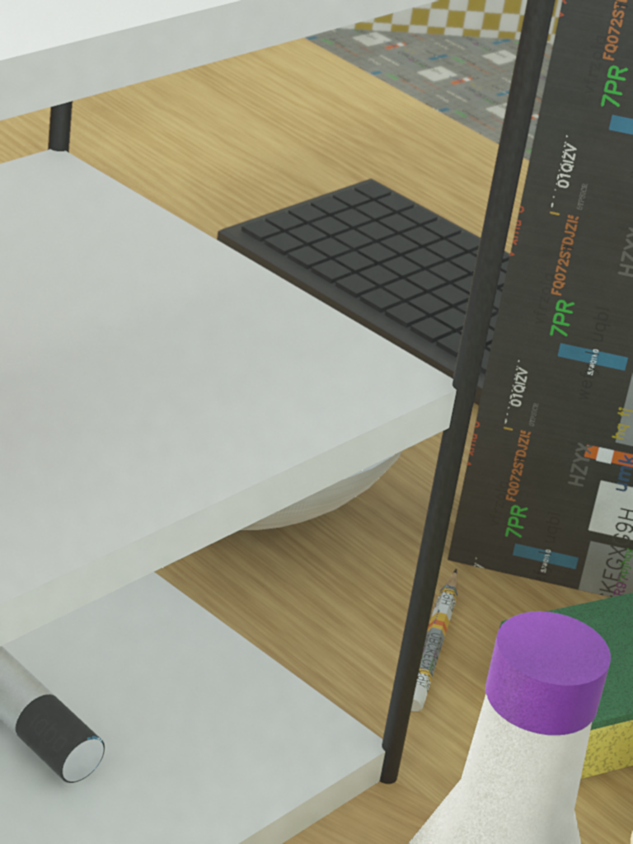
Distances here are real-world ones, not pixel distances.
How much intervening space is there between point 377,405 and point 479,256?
0.204 feet

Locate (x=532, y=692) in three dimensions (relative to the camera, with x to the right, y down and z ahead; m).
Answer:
(0.055, 0.069, 0.522)

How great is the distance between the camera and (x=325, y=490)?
0.903 metres

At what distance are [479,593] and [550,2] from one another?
361 millimetres

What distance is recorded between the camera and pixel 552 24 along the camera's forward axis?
11.439 feet

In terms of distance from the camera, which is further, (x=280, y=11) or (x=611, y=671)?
(x=611, y=671)

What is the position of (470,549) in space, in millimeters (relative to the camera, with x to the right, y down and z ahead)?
(71, 59, 948)

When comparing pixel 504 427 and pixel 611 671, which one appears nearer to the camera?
pixel 611 671

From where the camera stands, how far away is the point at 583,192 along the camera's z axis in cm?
84.6

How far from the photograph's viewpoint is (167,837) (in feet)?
2.483

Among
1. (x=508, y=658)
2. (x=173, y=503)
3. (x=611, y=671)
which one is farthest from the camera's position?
(x=611, y=671)

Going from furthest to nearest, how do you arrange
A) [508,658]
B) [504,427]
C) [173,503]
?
[504,427] > [173,503] > [508,658]

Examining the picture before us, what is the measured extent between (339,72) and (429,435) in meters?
0.748

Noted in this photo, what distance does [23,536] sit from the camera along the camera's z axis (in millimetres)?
616

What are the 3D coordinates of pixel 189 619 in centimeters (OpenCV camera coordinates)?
(-5.4, 8.4, 86.7)

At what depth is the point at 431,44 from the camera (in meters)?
3.423

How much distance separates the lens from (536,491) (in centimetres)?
92.5

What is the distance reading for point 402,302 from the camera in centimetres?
113.0

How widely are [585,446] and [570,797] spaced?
376 mm

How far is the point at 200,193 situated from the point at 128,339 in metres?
0.532

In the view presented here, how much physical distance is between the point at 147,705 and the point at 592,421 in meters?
0.236

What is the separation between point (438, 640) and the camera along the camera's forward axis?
891mm

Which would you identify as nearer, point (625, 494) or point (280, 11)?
point (280, 11)
